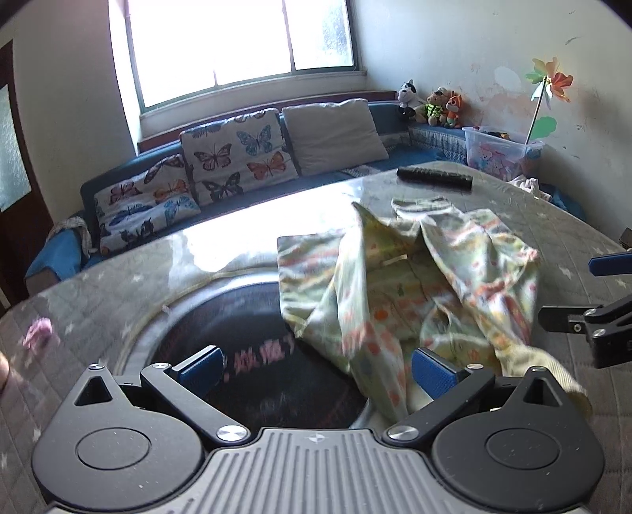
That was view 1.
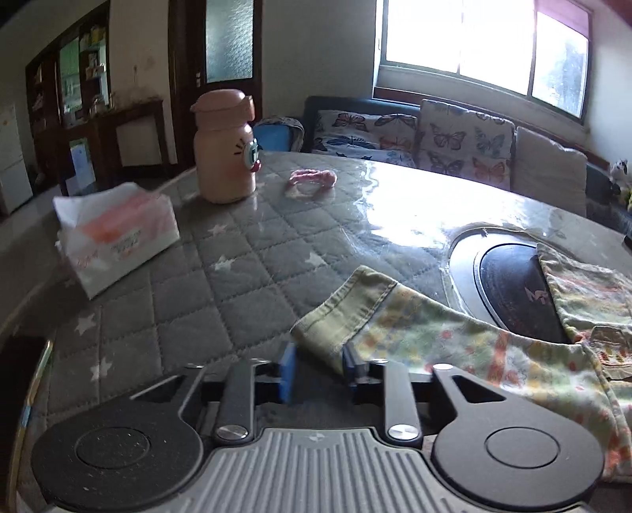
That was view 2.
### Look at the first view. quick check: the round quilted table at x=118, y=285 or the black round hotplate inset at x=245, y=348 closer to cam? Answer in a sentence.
The closer one is the black round hotplate inset.

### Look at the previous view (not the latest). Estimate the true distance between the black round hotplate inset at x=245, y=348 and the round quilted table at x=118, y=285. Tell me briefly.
11.0 inches or so.

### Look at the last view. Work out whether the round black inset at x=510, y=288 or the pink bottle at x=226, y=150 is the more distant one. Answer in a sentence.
The pink bottle is the farther one.

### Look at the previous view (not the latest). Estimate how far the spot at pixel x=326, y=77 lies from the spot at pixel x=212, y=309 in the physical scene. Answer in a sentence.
They're about 105.3 inches apart.

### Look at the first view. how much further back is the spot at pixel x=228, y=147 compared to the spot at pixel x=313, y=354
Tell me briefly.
48.8 inches.

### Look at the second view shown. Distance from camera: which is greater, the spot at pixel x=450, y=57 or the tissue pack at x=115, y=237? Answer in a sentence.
I'd go with the spot at pixel x=450, y=57.

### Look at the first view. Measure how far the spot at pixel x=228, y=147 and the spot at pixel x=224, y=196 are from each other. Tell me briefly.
Estimated: 11.5 inches.

